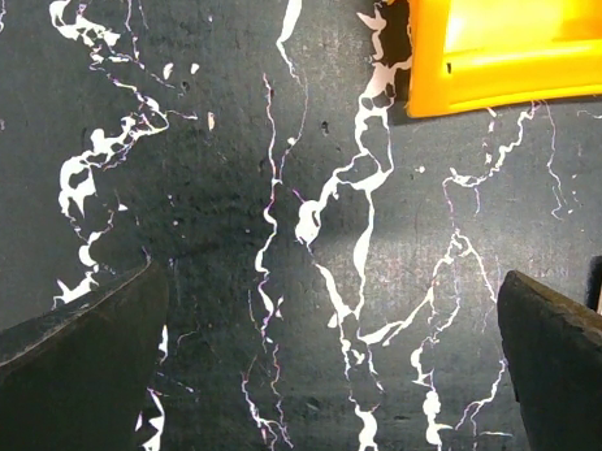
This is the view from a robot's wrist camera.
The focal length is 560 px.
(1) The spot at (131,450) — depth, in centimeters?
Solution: about 28.2 centimeters
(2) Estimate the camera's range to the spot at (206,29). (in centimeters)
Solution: about 24.8 centimeters
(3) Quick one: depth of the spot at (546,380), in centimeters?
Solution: about 11.3 centimeters
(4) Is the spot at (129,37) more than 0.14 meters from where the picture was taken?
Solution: yes
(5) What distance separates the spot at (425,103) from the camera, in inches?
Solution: about 8.7 inches
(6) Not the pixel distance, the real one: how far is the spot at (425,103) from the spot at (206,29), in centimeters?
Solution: about 10.3 centimeters
